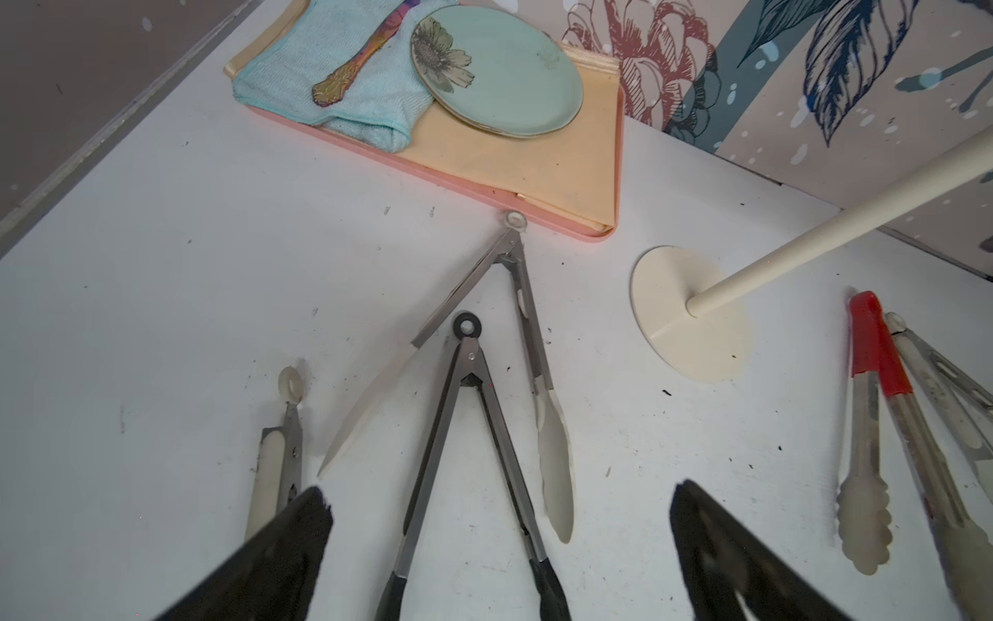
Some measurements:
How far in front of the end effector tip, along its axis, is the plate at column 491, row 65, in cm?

42.0 cm

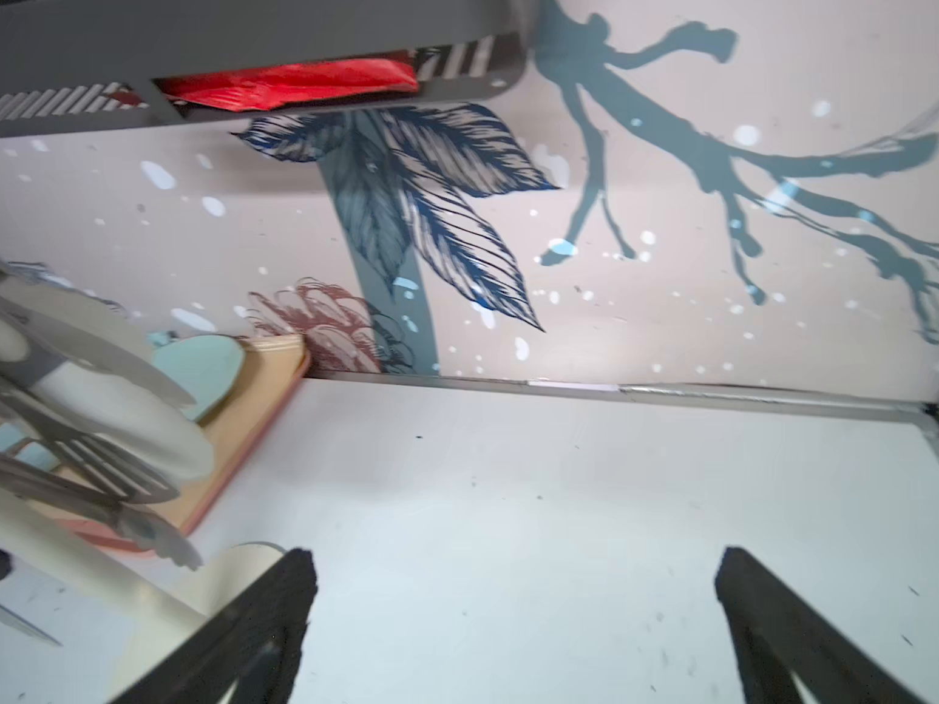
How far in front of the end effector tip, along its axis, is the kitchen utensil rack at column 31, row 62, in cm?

18.6 cm

